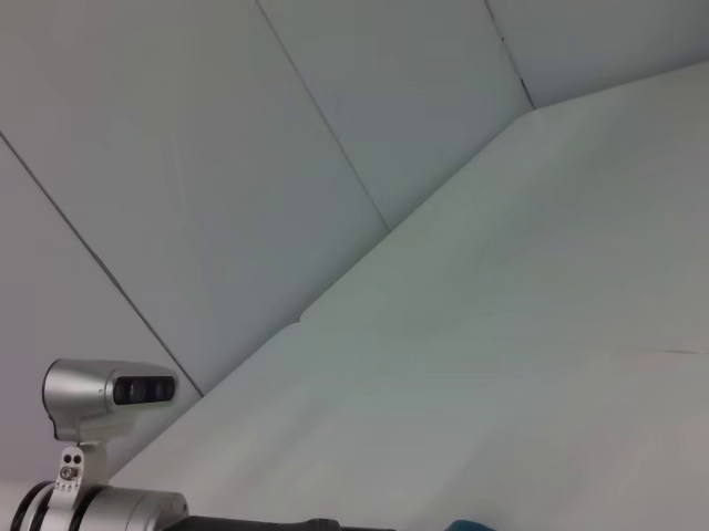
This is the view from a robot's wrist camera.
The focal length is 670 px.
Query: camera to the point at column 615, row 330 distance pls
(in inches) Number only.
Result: 20.6
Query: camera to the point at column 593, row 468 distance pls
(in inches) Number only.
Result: 16.4
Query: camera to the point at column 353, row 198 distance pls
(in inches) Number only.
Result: 39.9
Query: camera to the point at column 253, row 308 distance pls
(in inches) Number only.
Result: 36.5
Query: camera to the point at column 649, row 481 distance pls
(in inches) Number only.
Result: 15.2
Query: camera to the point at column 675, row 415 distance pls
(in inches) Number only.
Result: 16.5
